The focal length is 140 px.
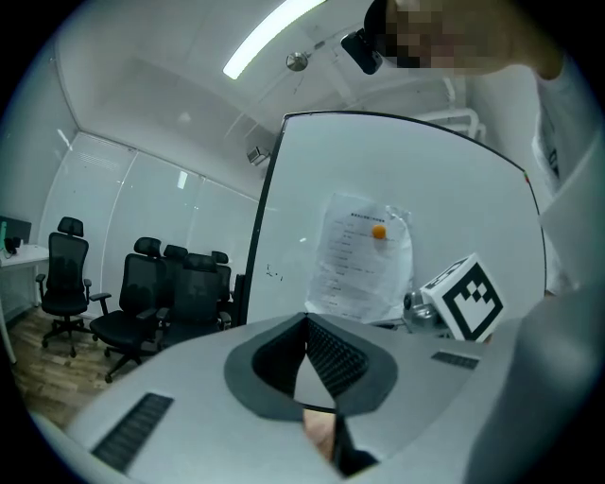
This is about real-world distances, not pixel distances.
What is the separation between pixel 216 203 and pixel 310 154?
2217 millimetres

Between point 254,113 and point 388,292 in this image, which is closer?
point 388,292

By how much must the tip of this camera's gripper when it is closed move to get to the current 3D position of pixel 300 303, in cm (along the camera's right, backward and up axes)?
(-1.6, -18.6, -8.1)

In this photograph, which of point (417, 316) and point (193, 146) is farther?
point (193, 146)

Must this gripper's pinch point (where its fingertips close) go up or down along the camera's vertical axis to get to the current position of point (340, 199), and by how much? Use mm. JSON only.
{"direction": "up", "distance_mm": 151}

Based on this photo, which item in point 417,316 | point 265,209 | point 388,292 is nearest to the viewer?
point 417,316

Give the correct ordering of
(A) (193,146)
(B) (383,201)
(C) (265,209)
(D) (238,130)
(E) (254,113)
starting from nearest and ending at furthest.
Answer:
(B) (383,201) < (C) (265,209) < (A) (193,146) < (E) (254,113) < (D) (238,130)

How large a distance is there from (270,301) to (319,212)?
0.771 ft

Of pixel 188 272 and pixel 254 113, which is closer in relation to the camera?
pixel 188 272

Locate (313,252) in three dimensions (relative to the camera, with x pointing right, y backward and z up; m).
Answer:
(0.021, -0.311, -0.024)

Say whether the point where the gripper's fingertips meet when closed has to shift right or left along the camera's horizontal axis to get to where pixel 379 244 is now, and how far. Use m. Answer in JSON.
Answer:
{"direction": "right", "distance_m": 0.154}

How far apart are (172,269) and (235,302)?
145.4cm

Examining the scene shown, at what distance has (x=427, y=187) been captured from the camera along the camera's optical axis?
0.28 metres

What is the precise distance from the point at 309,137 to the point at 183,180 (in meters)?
2.26

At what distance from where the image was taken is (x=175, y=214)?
159.4cm

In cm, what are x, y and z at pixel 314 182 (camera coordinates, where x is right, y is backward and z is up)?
(2.7, -34.4, 15.0)

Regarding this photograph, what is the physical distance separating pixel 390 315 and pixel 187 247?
2375 millimetres

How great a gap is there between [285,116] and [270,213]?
39.8 cm

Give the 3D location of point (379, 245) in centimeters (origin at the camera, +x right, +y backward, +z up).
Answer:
(16.2, -28.4, -0.7)

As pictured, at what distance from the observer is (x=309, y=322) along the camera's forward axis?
100mm

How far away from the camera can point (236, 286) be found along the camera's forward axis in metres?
0.33

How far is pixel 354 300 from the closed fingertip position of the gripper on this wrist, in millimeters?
202

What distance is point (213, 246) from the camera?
201.4cm

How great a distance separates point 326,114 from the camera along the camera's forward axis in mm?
388

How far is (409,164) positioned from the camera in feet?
0.99

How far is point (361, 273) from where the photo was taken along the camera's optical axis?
282mm

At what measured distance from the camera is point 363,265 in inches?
11.20
